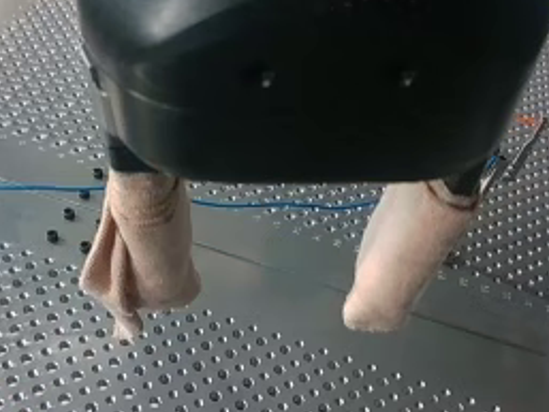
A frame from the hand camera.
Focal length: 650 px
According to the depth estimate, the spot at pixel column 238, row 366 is 49.4 cm from the camera.
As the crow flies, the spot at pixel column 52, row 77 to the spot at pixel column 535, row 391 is 56.7 cm.
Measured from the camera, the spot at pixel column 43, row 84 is 69.8 cm away.
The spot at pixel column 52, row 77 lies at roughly 70.9 cm from the camera.
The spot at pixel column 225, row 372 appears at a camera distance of 48.8 cm.
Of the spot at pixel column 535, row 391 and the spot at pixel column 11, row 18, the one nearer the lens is the spot at pixel column 535, row 391.
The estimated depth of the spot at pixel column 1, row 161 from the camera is 60.3 cm.
